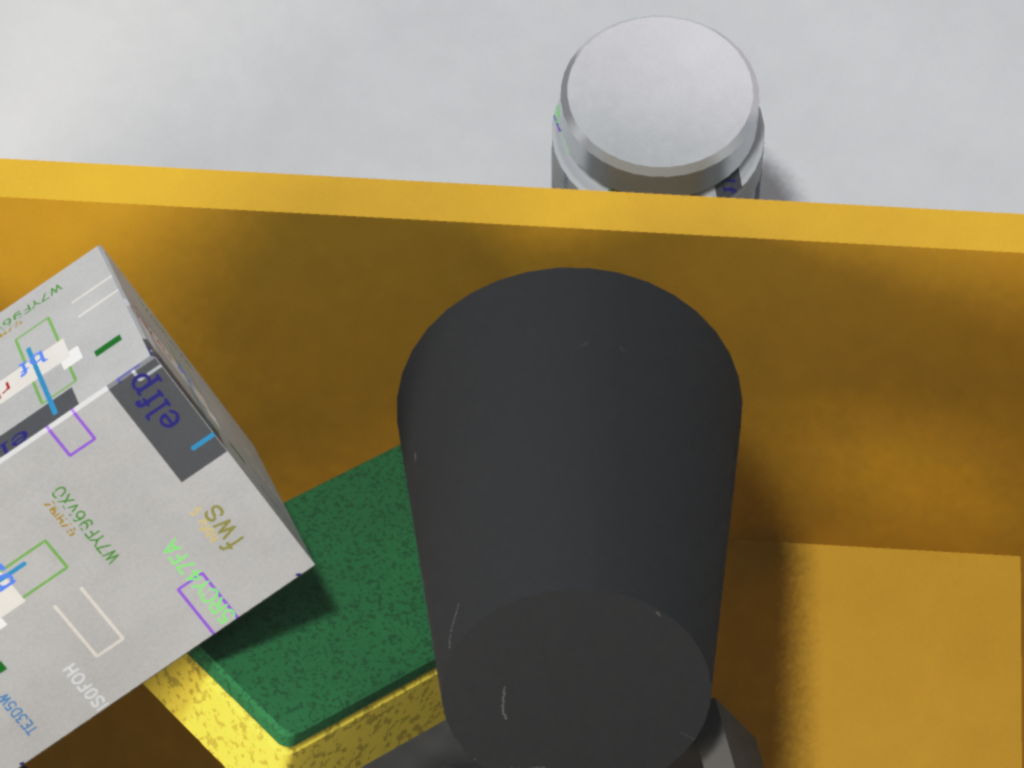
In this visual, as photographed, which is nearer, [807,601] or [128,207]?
[128,207]

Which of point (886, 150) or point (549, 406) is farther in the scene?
point (886, 150)

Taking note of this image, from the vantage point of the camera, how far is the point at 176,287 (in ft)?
3.17

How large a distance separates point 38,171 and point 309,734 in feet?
0.58

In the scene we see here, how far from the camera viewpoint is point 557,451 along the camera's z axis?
0.83 metres

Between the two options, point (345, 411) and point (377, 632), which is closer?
point (377, 632)

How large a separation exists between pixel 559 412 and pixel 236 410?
20.1 centimetres

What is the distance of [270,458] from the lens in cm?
104.4

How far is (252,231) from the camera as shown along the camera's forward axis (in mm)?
939

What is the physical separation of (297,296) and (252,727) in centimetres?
14.0

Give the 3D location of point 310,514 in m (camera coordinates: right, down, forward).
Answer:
(-0.054, 0.035, 0.930)

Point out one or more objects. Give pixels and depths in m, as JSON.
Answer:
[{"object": "cup", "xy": [572, 515], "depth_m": 0.816}]

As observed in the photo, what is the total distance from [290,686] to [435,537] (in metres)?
0.07

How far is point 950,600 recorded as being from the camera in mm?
1055

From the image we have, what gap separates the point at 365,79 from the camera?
116.3 centimetres

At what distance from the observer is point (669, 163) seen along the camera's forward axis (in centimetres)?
99.3

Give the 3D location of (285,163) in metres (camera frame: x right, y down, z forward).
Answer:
(-0.075, -0.073, 1.145)

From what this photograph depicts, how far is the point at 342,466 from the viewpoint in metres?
1.04
